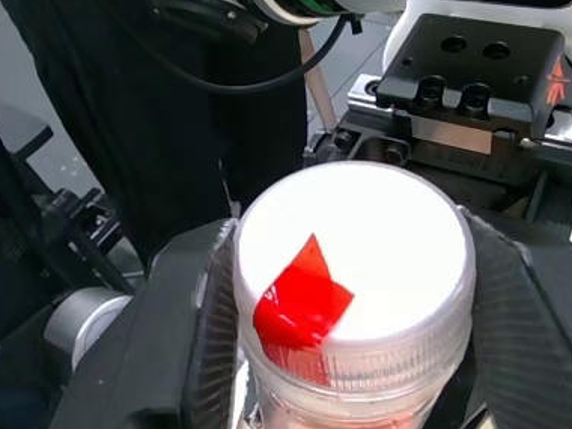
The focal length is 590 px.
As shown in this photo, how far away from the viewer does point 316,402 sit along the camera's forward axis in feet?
0.29

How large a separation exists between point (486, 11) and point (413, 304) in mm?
90

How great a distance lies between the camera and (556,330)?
0.06 m

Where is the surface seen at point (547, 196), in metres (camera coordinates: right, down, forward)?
(0.058, -0.004, 0.131)

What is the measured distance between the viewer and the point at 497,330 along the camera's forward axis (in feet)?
0.26

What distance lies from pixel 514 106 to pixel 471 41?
2.2 cm

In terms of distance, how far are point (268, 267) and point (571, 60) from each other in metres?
0.10

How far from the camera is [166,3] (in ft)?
1.02

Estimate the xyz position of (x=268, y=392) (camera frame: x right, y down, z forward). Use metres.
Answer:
(-0.003, 0.027, 0.093)

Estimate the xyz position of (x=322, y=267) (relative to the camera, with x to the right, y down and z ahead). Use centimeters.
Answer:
(0.5, 0.7, 8.5)

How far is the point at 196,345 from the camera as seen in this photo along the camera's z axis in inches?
2.57

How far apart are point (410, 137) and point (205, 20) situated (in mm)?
208

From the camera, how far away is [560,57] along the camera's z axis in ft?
0.43

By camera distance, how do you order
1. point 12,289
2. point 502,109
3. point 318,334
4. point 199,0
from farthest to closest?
point 12,289, point 199,0, point 502,109, point 318,334

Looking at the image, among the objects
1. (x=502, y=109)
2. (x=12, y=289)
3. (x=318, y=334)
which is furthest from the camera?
(x=12, y=289)

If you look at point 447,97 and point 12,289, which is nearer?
point 447,97

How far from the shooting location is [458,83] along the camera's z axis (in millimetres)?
131

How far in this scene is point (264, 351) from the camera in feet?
0.28

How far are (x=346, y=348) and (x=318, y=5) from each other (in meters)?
0.23

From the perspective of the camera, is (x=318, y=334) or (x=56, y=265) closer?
(x=318, y=334)

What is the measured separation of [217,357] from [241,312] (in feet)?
0.05

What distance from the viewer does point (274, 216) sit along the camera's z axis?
9.1 cm

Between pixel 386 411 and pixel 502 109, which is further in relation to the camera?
pixel 502 109
